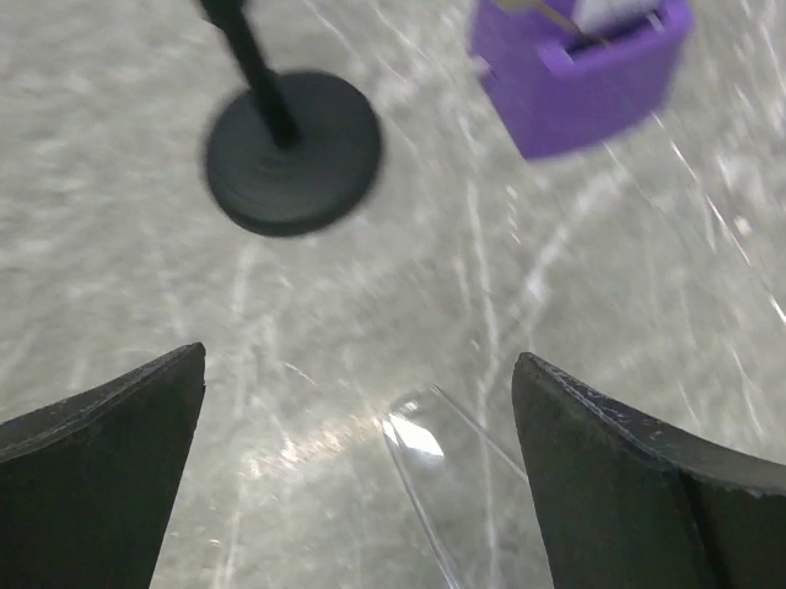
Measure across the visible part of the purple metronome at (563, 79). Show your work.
Physical size ≈ 10.6 cm
Edges: (482, 79), (671, 79)
Size in the image = 671 - 482 = 189 px
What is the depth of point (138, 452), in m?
0.108
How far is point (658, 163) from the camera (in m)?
0.311
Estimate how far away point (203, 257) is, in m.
0.322
